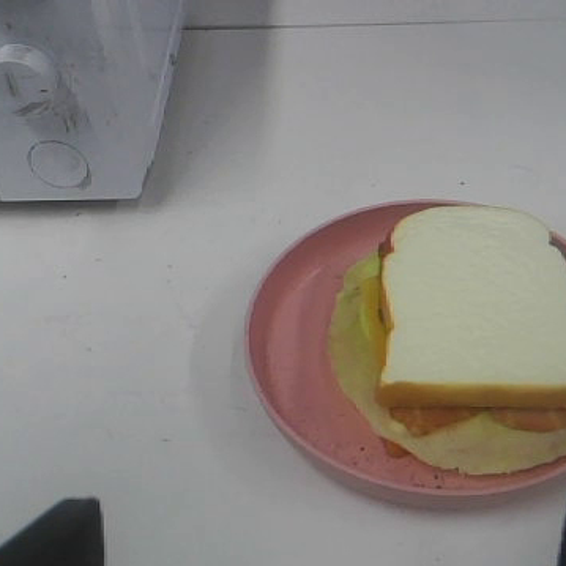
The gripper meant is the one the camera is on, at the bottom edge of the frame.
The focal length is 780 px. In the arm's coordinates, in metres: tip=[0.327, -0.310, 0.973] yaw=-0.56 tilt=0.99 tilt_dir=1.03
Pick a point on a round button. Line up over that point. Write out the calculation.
Round button: pixel (59, 164)
Going straight down, the gripper lands: below the picture
Gap right in the picture ~ -0.169 m
Gap up in the picture ~ 0.339 m
Picture right, in the arm's axes = (cos(yaw), sin(yaw)) = (cos(-0.56), sin(-0.56)) = (0.847, -0.531)
Picture up, in the arm's axes = (-sin(yaw), cos(yaw)) = (0.531, 0.847)
Move = gap right * picture right + gap up * picture up = -0.169 * (0.847, -0.531) + 0.339 * (0.531, 0.847) = (0.037, 0.377) m
Target = tip + move = (0.327, -0.310) + (0.037, 0.377) = (0.364, 0.067) m
Length of the move = sqrt(0.037**2 + 0.377**2) = 0.379 m
Already lined up (within 0.02 m)? 0.379 >= 0.02, so no
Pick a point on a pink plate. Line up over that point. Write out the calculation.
Pink plate: pixel (301, 394)
Going straight down, the gripper lands: below the picture
Gap right in the picture ~ -0.015 m
Gap up in the picture ~ 0.186 m
Picture right, in the arm's axes = (cos(yaw), sin(yaw)) = (cos(-0.56), sin(-0.56)) = (0.847, -0.531)
Picture up, in the arm's axes = (-sin(yaw), cos(yaw)) = (0.531, 0.847)
Move = gap right * picture right + gap up * picture up = -0.015 * (0.847, -0.531) + 0.186 * (0.531, 0.847) = (0.086, 0.166) m
Target = tip + move = (0.327, -0.310) + (0.086, 0.166) = (0.413, -0.144) m
Length of the move = sqrt(0.086**2 + 0.166**2) = 0.187 m
Already lined up (within 0.02 m)? 0.187 >= 0.02, so no
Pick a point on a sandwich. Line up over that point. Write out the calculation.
Sandwich: pixel (469, 355)
Going straight down, the gripper lands: below the picture
Gap right in the picture ~ 0.068 m
Gap up in the picture ~ 0.176 m
Picture right, in the arm's axes = (cos(yaw), sin(yaw)) = (cos(-0.56), sin(-0.56)) = (0.847, -0.531)
Picture up, in the arm's axes = (-sin(yaw), cos(yaw)) = (0.531, 0.847)
Move = gap right * picture right + gap up * picture up = 0.068 * (0.847, -0.531) + 0.176 * (0.531, 0.847) = (0.151, 0.113) m
Target = tip + move = (0.327, -0.310) + (0.151, 0.113) = (0.478, -0.197) m
Length of the move = sqrt(0.151**2 + 0.113**2) = 0.189 m
Already lined up (within 0.02 m)? 0.189 >= 0.02, so no
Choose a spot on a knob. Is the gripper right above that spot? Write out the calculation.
Knob: pixel (21, 74)
Going straight down, the gripper lands: below the picture
Gap right in the picture ~ -0.166 m
Gap up in the picture ~ 0.328 m
Picture right, in the arm's axes = (cos(yaw), sin(yaw)) = (cos(-0.56), sin(-0.56)) = (0.847, -0.531)
Picture up, in the arm's axes = (-sin(yaw), cos(yaw)) = (0.531, 0.847)
Move = gap right * picture right + gap up * picture up = -0.166 * (0.847, -0.531) + 0.328 * (0.531, 0.847) = (0.034, 0.366) m
Target = tip + move = (0.327, -0.310) + (0.034, 0.366) = (0.361, 0.056) m
Length of the move = sqrt(0.034**2 + 0.366**2) = 0.368 m
Lined up (within 0.02 m)? 0.368 >= 0.02, so no
